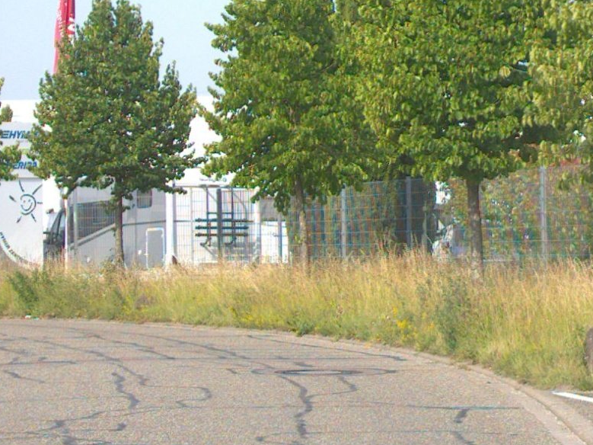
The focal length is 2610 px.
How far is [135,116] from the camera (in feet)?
147

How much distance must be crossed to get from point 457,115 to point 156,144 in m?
15.5

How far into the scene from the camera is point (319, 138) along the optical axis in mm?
37619

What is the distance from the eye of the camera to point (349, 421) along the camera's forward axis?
19.2m

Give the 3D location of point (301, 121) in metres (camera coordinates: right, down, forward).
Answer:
(0.07, -1.44, 37.44)

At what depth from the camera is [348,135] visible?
37.6 m

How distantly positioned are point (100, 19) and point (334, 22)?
1627 centimetres

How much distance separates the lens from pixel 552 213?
39131 millimetres

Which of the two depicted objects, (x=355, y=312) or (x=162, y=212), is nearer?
(x=355, y=312)

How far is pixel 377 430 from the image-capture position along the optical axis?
18.5 meters

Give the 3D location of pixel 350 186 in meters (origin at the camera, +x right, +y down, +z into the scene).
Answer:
(0.79, -0.53, 37.98)

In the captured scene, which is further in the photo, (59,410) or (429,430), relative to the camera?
(59,410)

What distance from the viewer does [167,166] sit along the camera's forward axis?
147ft

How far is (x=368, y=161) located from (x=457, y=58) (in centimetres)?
814

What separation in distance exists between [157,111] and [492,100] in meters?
16.6

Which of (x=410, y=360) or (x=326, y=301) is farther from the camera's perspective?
(x=326, y=301)

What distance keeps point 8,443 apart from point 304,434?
207 centimetres

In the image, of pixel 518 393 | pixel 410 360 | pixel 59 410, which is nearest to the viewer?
pixel 59 410

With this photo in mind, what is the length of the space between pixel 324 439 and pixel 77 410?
3.18 meters

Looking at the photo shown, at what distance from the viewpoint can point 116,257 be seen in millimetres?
47404

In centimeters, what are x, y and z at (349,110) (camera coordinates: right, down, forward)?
(77, -161, 3792)

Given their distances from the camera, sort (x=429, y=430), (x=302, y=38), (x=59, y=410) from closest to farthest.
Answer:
(x=429, y=430), (x=59, y=410), (x=302, y=38)

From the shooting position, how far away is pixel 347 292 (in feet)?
115
